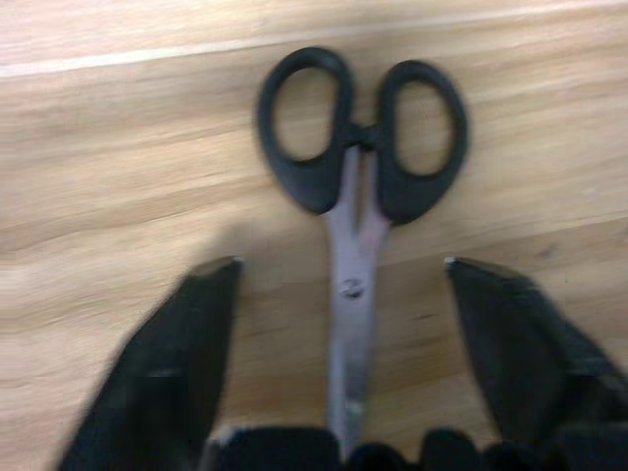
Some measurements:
| the spot at [596, 33] camera depth (cm) | 13.3 |
| measured depth of the spot at [109, 197] (cm) | 11.3 |
| the spot at [281, 174] depth from viewpoint (cm) | 11.1 |
| the spot at [543, 316] camera depth (cm) | 7.2 |
